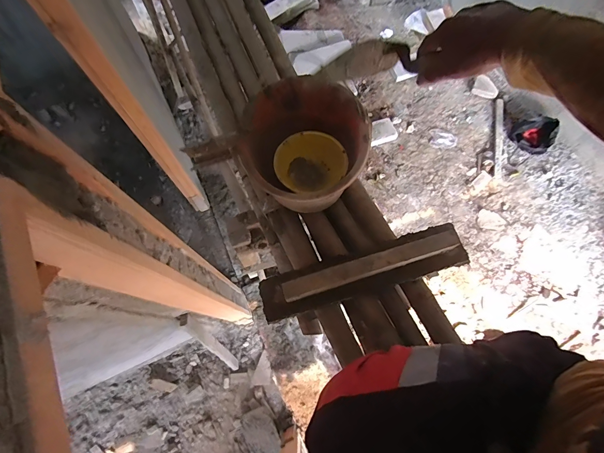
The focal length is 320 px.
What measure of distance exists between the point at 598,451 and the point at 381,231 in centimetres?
56.0

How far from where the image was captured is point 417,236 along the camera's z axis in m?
0.735

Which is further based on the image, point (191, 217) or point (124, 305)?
point (191, 217)

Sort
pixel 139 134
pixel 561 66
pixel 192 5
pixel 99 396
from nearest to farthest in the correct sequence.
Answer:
pixel 561 66 → pixel 192 5 → pixel 139 134 → pixel 99 396

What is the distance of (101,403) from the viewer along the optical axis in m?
2.160

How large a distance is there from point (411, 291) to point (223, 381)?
2006 mm

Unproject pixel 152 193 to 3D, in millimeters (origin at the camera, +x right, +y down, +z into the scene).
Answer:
(-1232, -271, 2642)

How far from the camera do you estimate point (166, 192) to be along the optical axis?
2.662 m

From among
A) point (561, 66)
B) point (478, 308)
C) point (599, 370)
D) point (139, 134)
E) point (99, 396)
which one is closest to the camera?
point (561, 66)

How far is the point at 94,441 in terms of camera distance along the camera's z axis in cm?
211.1

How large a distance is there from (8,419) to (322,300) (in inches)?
20.42

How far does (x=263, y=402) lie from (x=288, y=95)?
2.134 meters

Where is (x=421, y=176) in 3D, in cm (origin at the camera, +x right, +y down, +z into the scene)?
(102.8, -43.0, 275.8)

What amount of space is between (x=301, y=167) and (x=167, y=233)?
0.573 metres

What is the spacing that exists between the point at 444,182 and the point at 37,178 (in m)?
2.754

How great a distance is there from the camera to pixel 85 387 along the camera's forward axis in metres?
2.123

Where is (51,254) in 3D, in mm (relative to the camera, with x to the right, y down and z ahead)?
(-411, 46, 525)

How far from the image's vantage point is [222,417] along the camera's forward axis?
221.8 cm

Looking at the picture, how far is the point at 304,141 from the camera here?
2.230 ft

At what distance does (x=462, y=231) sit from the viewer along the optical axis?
2.587 m

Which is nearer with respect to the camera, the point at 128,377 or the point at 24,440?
the point at 24,440

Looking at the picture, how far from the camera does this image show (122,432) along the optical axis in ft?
7.045

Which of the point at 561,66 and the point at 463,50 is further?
the point at 463,50
